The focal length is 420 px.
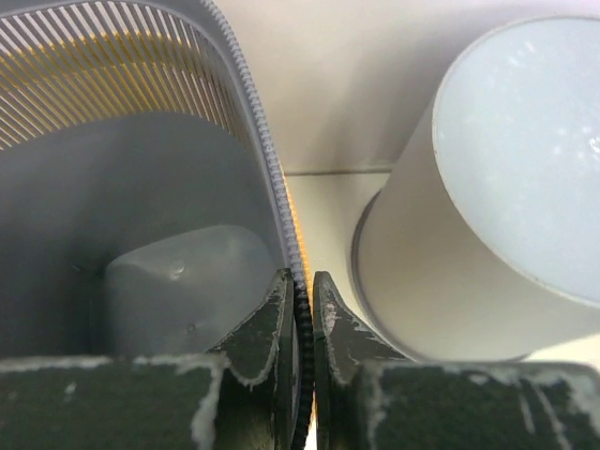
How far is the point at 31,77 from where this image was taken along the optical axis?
8.48 inches

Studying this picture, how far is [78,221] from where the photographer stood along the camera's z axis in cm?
30.2

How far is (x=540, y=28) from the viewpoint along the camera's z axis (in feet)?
0.859

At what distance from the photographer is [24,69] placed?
21.1cm

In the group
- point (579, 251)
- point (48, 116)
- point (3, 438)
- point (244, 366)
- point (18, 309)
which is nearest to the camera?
point (3, 438)

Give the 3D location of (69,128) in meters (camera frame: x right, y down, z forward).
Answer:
(-0.134, -0.056, 0.244)

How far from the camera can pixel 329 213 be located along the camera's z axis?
50.9 centimetres

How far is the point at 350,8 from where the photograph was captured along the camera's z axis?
30.0 cm

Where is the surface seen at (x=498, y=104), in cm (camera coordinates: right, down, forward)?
(11.8, -7.2, 24.4)

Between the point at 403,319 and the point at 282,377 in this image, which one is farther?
the point at 403,319

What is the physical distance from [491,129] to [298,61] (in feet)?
0.585

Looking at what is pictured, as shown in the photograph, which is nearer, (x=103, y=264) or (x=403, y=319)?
(x=103, y=264)

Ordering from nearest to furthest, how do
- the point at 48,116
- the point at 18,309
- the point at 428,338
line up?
the point at 48,116, the point at 18,309, the point at 428,338

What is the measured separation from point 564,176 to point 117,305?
316 millimetres

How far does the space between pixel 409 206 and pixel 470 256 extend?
6.5cm

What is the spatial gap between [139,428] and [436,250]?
255mm

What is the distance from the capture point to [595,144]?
232 millimetres

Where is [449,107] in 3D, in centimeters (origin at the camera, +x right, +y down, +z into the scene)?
(8.9, -7.0, 24.5)

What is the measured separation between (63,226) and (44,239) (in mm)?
15

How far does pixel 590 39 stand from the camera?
25.7cm

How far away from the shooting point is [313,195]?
1.698ft

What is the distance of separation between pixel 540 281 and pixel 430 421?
20.9cm

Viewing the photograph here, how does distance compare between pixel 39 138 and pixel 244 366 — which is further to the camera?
pixel 39 138
